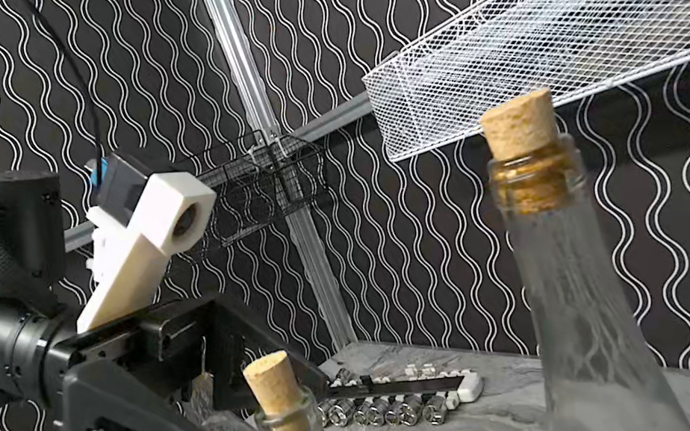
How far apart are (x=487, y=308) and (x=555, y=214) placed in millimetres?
659

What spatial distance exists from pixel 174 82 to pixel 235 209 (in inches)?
9.64

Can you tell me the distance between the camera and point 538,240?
19.1 centimetres

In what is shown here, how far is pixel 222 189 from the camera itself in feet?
3.08

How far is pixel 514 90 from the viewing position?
0.53 m

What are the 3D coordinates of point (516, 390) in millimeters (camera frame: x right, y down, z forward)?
(208, 208, 669)

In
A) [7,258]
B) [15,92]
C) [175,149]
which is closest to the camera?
[7,258]

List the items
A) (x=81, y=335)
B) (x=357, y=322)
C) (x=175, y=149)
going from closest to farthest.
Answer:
(x=81, y=335)
(x=175, y=149)
(x=357, y=322)

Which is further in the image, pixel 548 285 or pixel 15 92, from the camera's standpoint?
pixel 15 92

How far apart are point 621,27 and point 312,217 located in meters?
0.66

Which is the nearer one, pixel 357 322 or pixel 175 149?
pixel 175 149

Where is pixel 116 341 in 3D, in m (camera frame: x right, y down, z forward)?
(-0.114, 0.058, 0.228)

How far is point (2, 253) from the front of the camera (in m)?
0.24

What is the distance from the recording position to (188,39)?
94.6 cm

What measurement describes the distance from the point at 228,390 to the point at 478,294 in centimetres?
60.1

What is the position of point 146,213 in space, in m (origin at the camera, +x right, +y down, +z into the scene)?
(-0.090, -0.001, 0.215)

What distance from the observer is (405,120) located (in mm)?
623

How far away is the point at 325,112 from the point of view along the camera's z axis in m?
0.92

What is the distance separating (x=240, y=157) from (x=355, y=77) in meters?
0.26

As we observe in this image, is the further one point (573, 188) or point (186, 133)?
point (186, 133)

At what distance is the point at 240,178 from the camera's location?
94.8 centimetres

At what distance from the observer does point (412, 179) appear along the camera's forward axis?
84.2cm

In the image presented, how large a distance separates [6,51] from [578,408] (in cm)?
85.9
